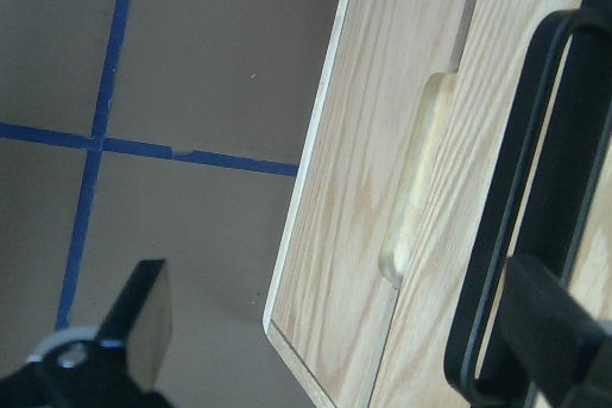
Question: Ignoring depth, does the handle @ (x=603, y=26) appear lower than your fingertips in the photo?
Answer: no

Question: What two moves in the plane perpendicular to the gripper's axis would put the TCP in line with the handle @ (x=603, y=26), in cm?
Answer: 10.8 cm to the right; 7.0 cm up

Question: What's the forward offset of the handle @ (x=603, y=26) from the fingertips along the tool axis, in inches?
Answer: about 3.0 in

